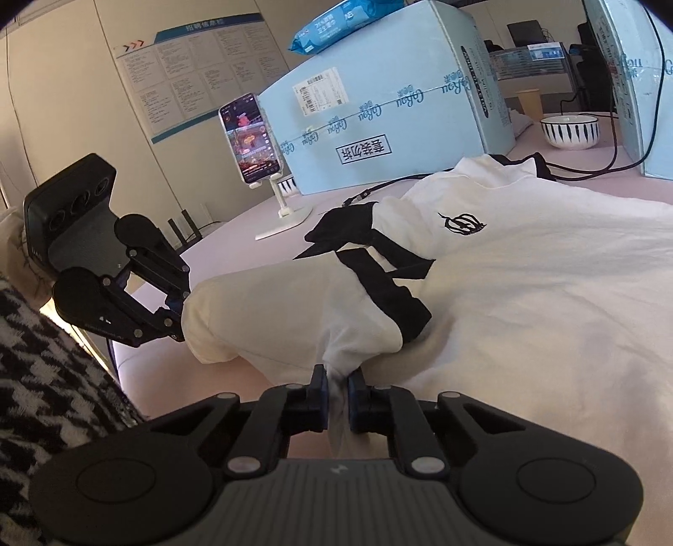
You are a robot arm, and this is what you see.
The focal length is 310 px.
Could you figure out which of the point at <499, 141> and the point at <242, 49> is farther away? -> the point at <242, 49>
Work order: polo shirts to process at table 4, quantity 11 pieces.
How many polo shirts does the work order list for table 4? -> The work order lists 11 pieces.
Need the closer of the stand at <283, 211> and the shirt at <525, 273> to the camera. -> the shirt
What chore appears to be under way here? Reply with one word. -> Folding
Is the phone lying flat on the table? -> No, it's propped upright.
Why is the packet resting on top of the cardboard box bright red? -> The packet on top of the box is actually blue, not red.
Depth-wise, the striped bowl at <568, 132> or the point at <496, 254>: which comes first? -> the point at <496, 254>
